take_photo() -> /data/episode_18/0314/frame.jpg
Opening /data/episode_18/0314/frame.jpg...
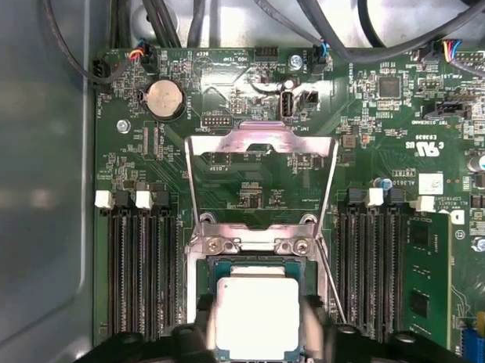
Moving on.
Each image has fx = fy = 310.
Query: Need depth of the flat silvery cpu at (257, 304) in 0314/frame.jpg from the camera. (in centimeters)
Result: approx. 16 cm
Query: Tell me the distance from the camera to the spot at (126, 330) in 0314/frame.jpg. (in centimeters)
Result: approx. 17 cm
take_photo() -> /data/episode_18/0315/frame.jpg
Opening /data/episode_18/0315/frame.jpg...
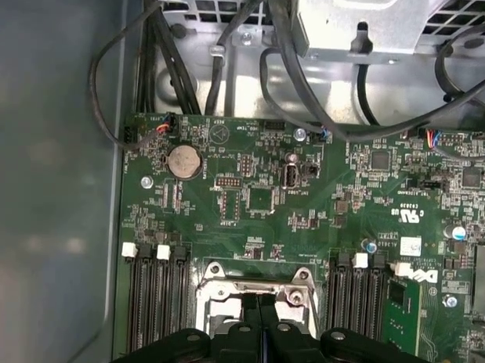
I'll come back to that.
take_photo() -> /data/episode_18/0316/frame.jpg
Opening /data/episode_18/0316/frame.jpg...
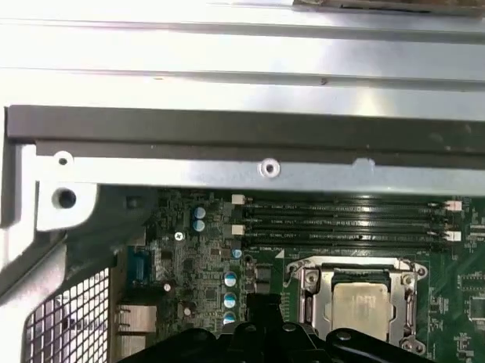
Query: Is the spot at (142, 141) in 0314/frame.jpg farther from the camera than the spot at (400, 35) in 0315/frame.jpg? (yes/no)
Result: yes
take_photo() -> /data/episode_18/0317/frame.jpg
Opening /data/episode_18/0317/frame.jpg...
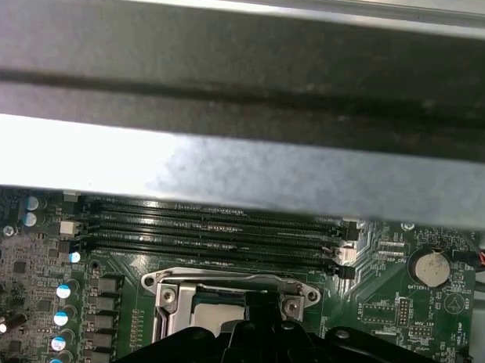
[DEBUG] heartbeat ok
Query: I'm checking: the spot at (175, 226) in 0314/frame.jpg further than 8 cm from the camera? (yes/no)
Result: yes
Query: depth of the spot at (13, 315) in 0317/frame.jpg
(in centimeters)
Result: approx. 17 cm
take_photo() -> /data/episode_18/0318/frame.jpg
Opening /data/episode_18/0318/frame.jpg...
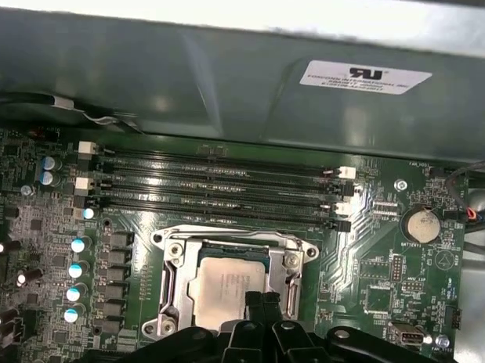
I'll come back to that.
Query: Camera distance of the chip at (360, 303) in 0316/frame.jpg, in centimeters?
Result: approx. 21 cm
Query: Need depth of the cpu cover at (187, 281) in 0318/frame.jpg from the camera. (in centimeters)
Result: approx. 18 cm
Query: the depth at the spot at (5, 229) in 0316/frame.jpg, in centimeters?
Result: approx. 8 cm
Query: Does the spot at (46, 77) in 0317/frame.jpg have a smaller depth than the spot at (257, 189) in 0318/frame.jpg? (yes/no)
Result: yes
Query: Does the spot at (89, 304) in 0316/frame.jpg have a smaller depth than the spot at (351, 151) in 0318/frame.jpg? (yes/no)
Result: yes
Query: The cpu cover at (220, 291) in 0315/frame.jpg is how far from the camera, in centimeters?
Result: approx. 19 cm
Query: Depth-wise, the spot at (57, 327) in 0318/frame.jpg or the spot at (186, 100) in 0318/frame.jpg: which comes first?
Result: the spot at (186, 100) in 0318/frame.jpg
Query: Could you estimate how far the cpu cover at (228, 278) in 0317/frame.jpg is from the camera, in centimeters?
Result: approx. 17 cm
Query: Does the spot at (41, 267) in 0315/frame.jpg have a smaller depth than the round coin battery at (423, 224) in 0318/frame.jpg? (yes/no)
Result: yes
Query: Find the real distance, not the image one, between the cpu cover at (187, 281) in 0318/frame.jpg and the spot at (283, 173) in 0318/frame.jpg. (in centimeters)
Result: approx. 9 cm
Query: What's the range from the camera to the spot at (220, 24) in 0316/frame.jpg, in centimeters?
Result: approx. 25 cm
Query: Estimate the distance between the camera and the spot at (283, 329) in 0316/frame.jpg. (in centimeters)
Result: approx. 11 cm
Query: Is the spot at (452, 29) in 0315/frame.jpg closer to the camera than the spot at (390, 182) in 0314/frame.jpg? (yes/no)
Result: no
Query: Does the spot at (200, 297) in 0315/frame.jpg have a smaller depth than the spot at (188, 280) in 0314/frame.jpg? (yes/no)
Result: no
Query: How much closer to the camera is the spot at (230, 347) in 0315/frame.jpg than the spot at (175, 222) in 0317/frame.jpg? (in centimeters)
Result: 8 cm
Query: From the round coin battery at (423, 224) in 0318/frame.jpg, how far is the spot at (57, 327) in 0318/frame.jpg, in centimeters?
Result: approx. 23 cm
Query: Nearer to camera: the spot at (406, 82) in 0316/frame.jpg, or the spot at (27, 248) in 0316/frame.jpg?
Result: the spot at (27, 248) in 0316/frame.jpg
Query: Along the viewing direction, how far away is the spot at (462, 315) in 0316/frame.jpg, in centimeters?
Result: approx. 22 cm
